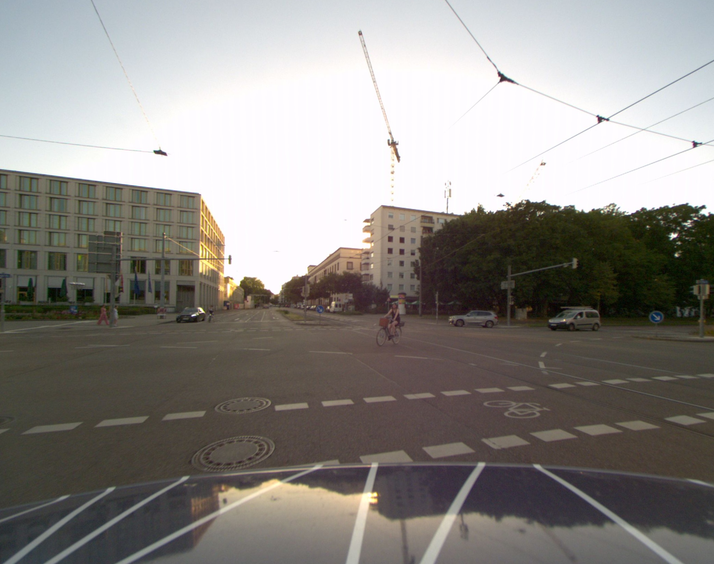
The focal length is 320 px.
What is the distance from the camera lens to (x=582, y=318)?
23874 mm

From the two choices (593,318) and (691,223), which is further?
(691,223)

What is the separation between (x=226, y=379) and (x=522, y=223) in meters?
40.2

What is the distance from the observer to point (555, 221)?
35323 mm

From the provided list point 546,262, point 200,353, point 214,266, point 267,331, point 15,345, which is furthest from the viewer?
point 214,266

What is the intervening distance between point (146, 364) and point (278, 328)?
12.4m

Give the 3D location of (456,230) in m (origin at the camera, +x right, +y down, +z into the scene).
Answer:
(13.13, -6.64, 41.17)

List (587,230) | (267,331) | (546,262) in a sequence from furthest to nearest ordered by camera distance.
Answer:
(587,230) > (546,262) > (267,331)

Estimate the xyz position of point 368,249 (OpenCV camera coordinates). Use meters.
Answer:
(3.22, -7.93, 80.23)

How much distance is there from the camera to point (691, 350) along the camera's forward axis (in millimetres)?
12747

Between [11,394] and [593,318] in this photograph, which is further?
[593,318]

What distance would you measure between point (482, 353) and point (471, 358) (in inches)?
54.6

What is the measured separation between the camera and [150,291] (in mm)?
54606

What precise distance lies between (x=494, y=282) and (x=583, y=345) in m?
23.6

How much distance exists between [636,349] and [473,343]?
21.8 ft

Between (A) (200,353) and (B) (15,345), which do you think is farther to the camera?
(B) (15,345)

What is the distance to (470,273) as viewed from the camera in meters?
37.1

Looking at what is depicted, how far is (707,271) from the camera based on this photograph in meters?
42.6

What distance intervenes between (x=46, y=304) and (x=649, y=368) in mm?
67735

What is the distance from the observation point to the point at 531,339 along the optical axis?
16112mm

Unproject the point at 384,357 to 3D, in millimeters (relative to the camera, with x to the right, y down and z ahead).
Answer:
(926, 2533, 10308)

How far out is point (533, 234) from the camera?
35774 mm

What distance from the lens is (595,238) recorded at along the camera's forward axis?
38.2 meters
